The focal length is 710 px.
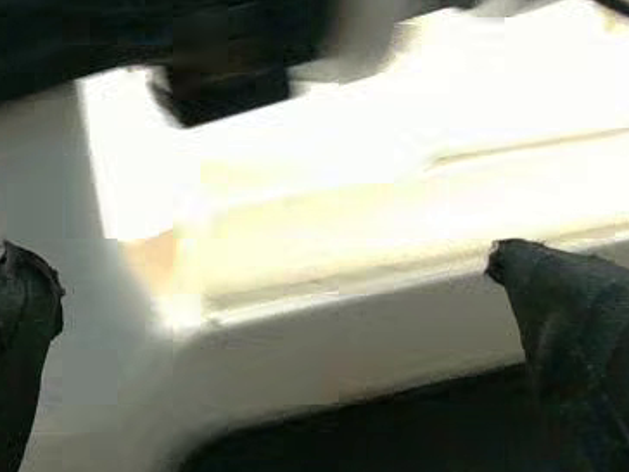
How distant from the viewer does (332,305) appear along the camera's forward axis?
6.48 inches

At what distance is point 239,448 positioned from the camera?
0.178 meters

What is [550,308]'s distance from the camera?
0.092 meters

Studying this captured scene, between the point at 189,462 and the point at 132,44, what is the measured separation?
0.379 feet

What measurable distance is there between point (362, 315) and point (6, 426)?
0.334 feet

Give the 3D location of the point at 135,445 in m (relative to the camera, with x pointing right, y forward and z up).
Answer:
(-0.042, 0.161, -0.049)

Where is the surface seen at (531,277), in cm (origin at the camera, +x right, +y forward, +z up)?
(2.8, 9.7, -0.5)

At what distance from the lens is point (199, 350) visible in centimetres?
16.1

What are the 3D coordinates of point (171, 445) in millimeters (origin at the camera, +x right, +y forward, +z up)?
(-35, 169, -51)

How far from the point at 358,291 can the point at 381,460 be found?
4.4 cm

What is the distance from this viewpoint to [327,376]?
6.93 inches

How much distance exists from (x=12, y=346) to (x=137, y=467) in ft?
0.308

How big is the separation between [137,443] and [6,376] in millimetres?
90

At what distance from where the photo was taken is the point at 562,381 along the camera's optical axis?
0.089m

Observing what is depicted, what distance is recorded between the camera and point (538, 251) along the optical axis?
98 mm

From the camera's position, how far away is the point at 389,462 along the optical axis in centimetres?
17.7

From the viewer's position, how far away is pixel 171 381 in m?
0.162

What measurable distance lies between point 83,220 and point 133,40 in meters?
0.055
